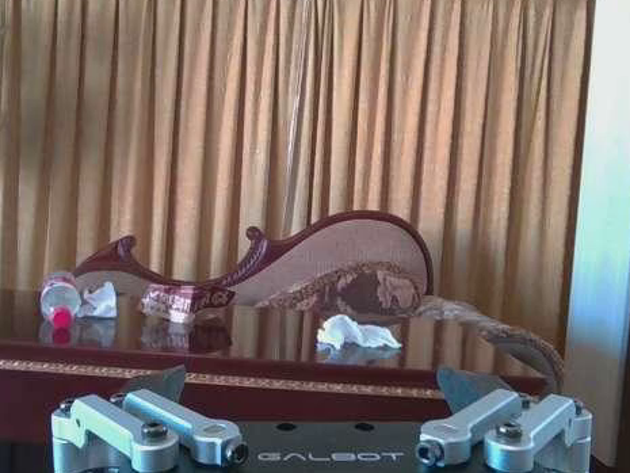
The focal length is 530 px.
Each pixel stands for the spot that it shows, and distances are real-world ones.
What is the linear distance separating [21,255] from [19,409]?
2.38 meters

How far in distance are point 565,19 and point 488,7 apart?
0.43m

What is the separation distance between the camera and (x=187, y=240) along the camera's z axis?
2831 millimetres

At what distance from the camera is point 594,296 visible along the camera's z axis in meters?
2.39

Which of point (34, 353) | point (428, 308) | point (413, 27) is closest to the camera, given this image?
point (34, 353)

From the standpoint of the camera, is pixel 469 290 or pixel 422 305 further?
pixel 469 290

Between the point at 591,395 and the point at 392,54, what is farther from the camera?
the point at 392,54

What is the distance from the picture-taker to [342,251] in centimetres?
230.3

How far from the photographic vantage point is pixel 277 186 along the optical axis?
288.0 centimetres

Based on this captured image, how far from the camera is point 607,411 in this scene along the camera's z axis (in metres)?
2.19

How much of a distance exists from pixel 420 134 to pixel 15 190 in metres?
2.23

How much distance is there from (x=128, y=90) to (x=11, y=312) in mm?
2170

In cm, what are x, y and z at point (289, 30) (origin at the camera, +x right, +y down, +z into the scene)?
(-14.0, -110.0, 285.8)

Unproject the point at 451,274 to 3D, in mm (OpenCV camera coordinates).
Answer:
(755, 212, 2974)

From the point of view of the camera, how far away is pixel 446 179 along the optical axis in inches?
116.45

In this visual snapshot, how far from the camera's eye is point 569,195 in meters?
2.98

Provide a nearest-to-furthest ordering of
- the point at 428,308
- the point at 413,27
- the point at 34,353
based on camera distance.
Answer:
the point at 34,353 < the point at 428,308 < the point at 413,27

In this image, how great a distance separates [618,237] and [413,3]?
5.317 feet

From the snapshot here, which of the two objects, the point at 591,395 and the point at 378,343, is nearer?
the point at 378,343

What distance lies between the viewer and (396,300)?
208.5 centimetres

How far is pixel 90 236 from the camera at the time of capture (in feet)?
9.29

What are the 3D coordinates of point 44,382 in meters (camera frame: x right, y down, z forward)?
(-0.392, 0.212, 0.737)

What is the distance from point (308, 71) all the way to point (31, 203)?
165.9 cm
